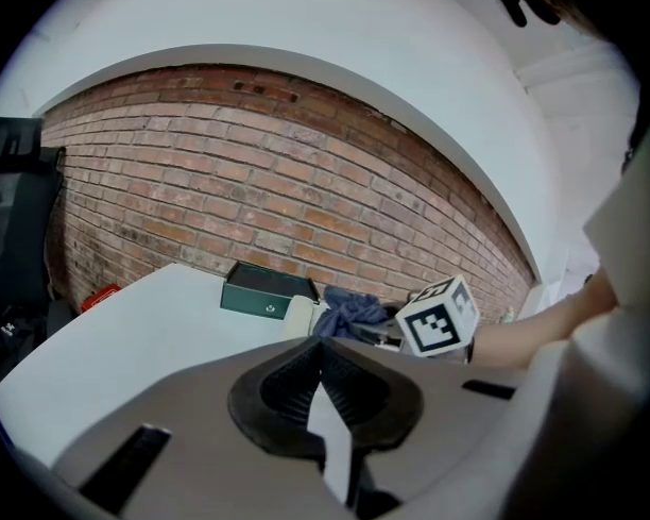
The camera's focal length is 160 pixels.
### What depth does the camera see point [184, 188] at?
15.2 inches

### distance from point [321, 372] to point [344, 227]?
18.3 inches

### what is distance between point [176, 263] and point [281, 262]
15.1 inches

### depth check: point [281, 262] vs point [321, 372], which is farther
Point [281, 262]

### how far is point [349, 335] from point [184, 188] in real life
24.5 inches

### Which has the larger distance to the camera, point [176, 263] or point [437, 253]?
Point [437, 253]

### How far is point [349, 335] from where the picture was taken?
10.4 inches

